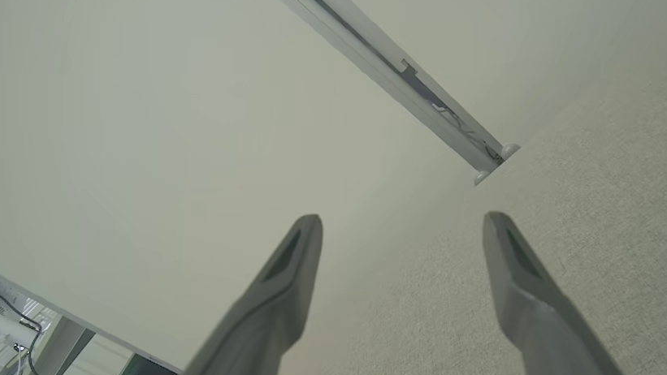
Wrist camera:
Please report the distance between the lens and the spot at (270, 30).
0.738 metres

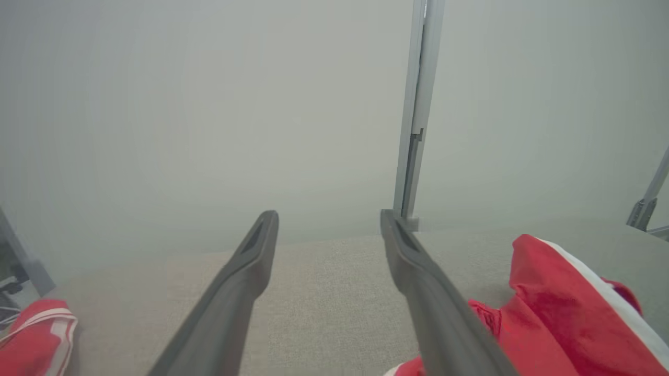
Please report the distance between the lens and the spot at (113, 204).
0.596 metres

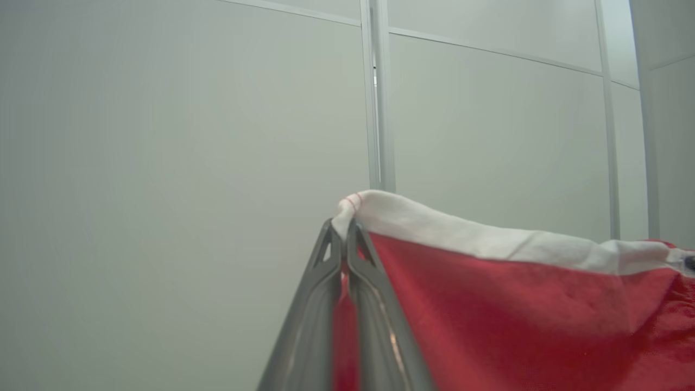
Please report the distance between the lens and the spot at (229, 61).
0.585 metres

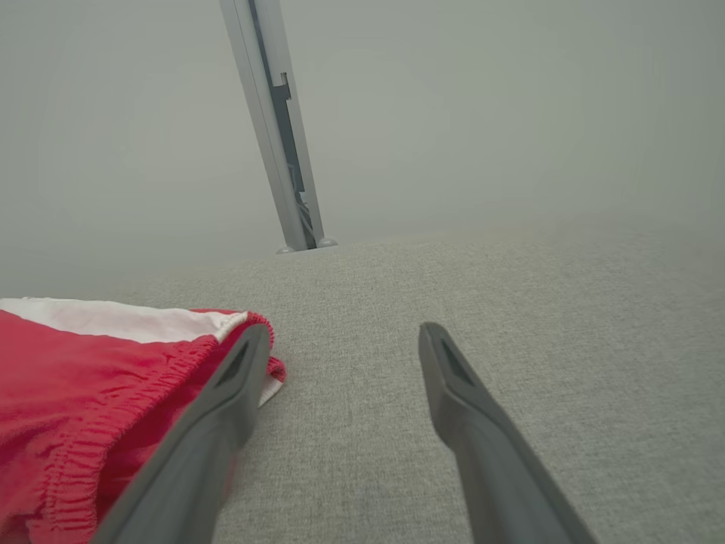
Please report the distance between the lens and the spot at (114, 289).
0.336 metres

